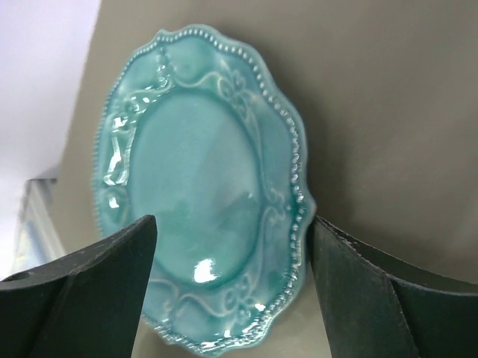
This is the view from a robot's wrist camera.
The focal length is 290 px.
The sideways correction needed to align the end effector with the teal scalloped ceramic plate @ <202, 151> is 20 millimeters to the left.
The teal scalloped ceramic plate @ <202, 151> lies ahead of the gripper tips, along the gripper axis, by 58 millimeters.
